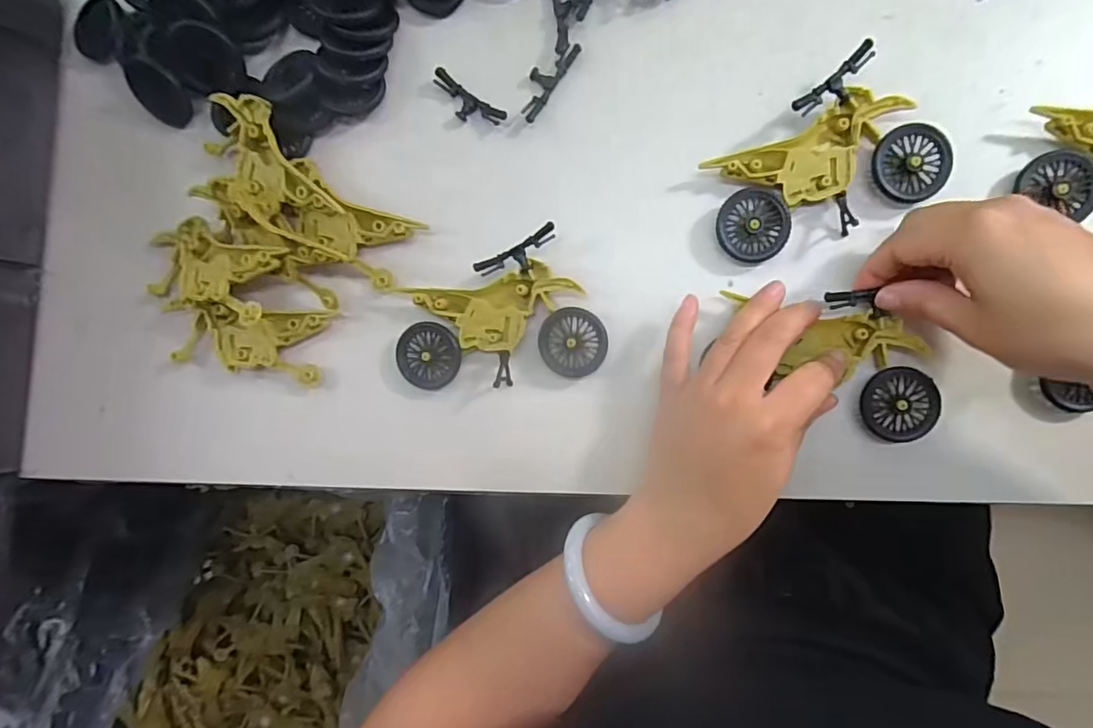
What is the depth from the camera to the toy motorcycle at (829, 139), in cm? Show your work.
Edges: (722, 249), (915, 103)
Physical size across the line of sight ~ 12.7 cm
Size in pixels = sqrt((915 - 722)**2 + (249 - 103)**2) = 242 px
Focal length ~ 550 px
Depth = focal length * physical size / size in pixels = 550 * 12.7 / 242 = 28.9 cm
